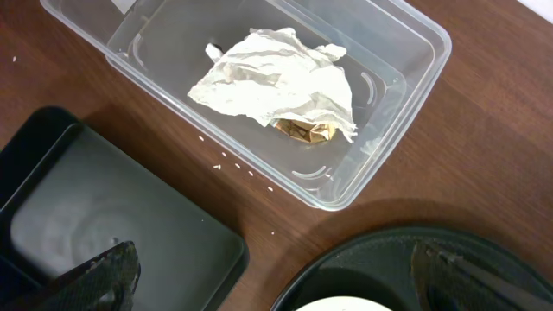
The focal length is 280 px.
the gold wrapper scrap from gripper fingertips = 21.5 centimetres
tool tip to the white tissue at column 273, row 80 along axis = 22.6 centimetres
TCP lateral offset to the white tissue at column 273, row 80 = 0.4 centimetres to the left
